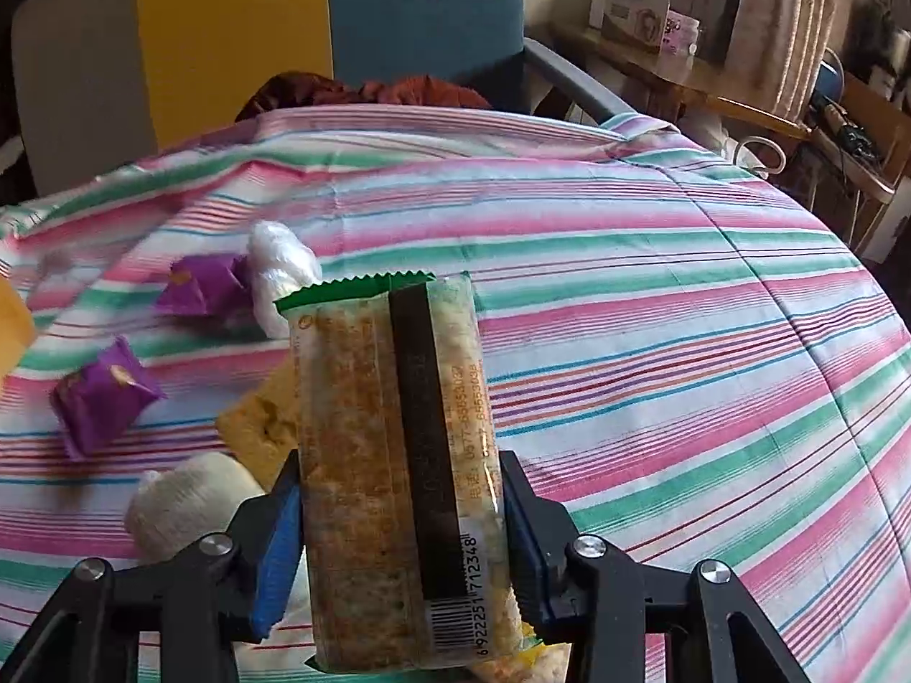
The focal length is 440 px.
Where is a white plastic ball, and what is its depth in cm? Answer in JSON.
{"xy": [281, 273], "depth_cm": 22.0}
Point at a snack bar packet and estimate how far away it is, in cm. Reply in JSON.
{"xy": [396, 460], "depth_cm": 9.8}
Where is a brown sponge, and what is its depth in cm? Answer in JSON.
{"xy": [267, 424], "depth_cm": 16.6}
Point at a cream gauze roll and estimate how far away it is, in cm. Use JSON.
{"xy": [192, 503], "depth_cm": 13.5}
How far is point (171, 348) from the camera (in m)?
0.231
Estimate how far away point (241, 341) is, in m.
0.235
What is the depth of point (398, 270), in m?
0.268
